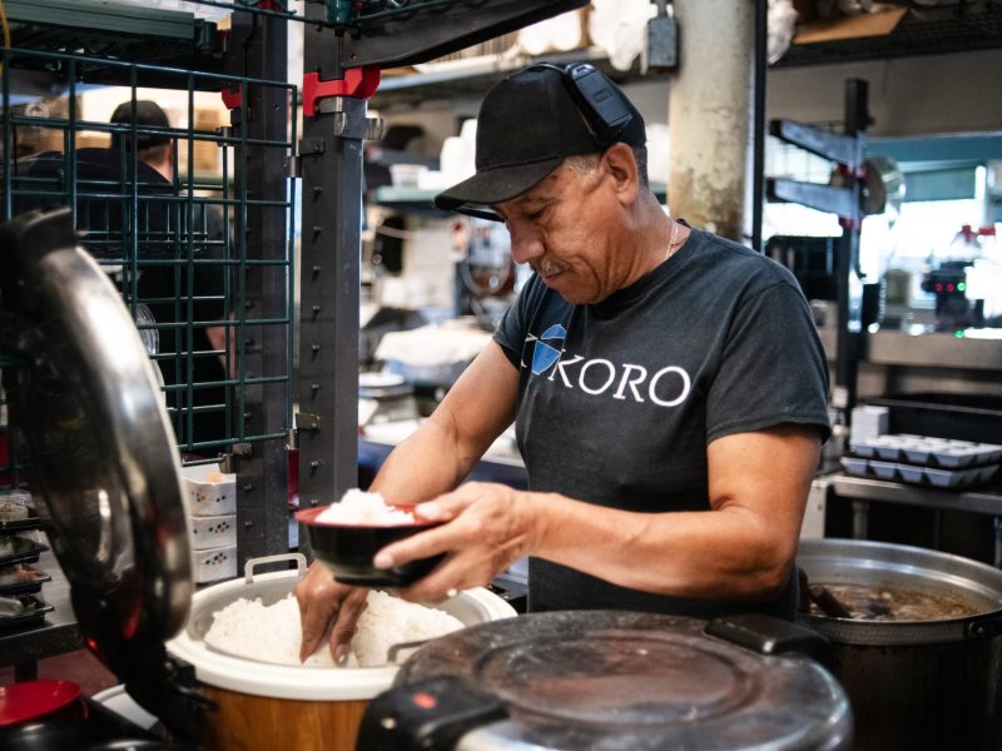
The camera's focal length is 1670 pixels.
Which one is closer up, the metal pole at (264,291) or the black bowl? the black bowl
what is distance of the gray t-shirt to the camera 221 centimeters
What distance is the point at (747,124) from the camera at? 342 centimeters
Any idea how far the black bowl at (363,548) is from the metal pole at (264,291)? 81 centimeters
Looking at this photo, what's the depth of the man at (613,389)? 226 centimeters
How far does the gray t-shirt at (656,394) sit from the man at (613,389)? 7 centimeters
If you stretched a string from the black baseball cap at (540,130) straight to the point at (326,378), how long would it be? 49 centimeters
